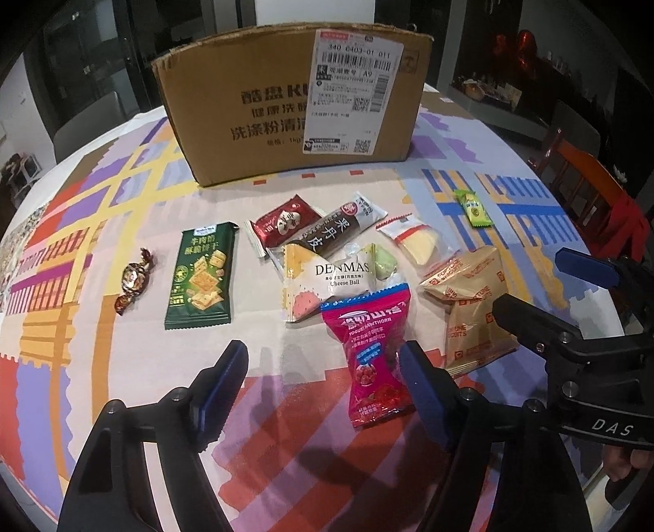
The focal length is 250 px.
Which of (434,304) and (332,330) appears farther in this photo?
(434,304)

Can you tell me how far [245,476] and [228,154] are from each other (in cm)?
26.2

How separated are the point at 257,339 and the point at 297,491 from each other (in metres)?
0.103

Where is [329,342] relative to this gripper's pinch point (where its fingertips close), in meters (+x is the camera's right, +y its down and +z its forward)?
(0.004, 0.007, 0.027)

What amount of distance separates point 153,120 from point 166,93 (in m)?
0.433

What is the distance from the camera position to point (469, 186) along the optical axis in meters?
0.243

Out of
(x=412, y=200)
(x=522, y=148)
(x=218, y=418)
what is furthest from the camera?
(x=522, y=148)

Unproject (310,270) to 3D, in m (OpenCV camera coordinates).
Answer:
(-0.008, -0.005, 0.155)

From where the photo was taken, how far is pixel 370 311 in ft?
0.470

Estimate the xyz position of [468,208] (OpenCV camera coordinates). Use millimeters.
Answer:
(141, -68, 210)

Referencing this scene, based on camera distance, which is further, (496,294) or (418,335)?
(418,335)

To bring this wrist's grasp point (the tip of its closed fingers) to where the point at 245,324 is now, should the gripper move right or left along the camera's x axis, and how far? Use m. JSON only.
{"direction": "left", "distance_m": 0.053}

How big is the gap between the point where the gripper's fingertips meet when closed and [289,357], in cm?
3.4

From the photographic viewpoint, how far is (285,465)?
0.118 metres

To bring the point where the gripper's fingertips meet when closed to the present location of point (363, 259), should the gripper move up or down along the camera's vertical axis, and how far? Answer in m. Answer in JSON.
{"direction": "up", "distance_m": 0.047}

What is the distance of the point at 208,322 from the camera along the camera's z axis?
160 millimetres

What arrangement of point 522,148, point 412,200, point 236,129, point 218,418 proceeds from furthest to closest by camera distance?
point 522,148 > point 412,200 > point 236,129 > point 218,418

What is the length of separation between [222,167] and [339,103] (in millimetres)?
129

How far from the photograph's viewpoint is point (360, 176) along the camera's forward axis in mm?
242

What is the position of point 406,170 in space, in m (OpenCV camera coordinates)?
(0.092, -0.119, 0.250)

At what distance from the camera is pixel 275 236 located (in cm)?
18.6

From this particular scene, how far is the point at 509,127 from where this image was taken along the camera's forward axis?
1640 millimetres

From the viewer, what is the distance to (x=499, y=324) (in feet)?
0.347

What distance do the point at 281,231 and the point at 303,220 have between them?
0.020 m

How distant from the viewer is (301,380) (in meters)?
0.145

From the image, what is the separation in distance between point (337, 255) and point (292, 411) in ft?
0.378

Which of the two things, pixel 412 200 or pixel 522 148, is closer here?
pixel 412 200
